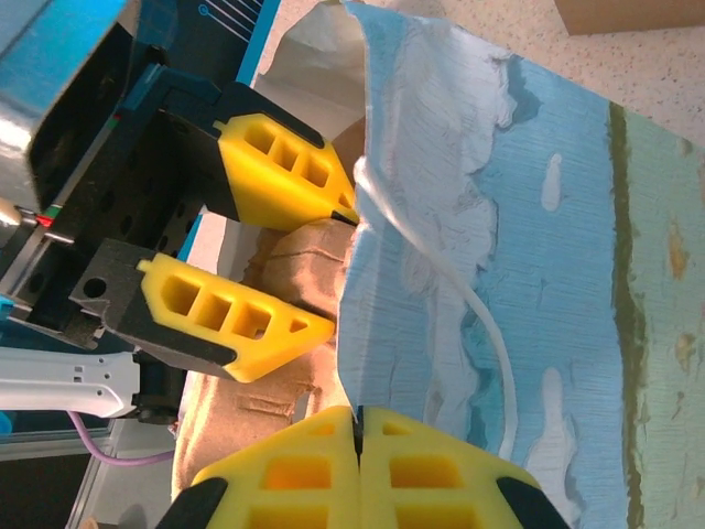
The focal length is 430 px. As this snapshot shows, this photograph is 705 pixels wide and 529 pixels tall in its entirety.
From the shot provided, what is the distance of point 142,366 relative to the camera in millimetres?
499

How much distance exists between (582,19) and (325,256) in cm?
37.2

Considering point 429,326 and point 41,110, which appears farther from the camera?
point 429,326

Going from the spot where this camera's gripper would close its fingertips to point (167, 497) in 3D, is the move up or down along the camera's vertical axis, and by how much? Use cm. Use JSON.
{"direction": "down", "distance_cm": 31.2}

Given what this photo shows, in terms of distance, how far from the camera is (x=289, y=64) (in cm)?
17.9

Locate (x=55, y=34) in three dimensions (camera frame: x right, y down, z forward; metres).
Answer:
(-0.054, -0.042, 0.077)

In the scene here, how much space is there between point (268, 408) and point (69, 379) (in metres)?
0.39

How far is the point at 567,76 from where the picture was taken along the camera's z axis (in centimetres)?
38.8

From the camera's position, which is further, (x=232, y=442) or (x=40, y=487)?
(x=40, y=487)

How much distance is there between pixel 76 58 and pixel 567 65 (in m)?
0.42

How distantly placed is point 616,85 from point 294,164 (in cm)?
33.7

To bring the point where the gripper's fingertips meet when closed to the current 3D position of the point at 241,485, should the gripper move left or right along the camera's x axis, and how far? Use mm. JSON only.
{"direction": "left", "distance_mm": 17}

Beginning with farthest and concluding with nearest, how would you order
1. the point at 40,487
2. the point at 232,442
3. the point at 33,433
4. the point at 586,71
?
the point at 40,487 > the point at 33,433 > the point at 586,71 > the point at 232,442

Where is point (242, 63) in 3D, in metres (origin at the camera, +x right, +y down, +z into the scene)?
(-0.213, -0.395, 0.823)

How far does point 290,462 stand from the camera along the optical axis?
7.0 centimetres

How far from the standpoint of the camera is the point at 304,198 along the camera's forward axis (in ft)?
0.51

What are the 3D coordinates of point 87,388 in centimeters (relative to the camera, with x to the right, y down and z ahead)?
(-27.9, 12.5, 44.6)

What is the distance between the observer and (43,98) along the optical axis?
78 mm

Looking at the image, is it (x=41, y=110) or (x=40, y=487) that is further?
(x=40, y=487)

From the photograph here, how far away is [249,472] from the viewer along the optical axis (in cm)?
6.4

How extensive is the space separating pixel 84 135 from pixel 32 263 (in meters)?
0.04

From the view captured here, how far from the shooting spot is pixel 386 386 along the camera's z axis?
0.10 meters

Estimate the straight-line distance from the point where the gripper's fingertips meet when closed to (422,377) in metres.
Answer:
0.03

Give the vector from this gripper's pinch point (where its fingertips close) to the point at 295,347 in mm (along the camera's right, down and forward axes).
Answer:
(-20, -9, 46)

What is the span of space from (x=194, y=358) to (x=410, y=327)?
6.3 cm

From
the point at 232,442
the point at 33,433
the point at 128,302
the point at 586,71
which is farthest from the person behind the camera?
the point at 33,433

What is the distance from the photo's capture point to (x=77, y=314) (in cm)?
13.8
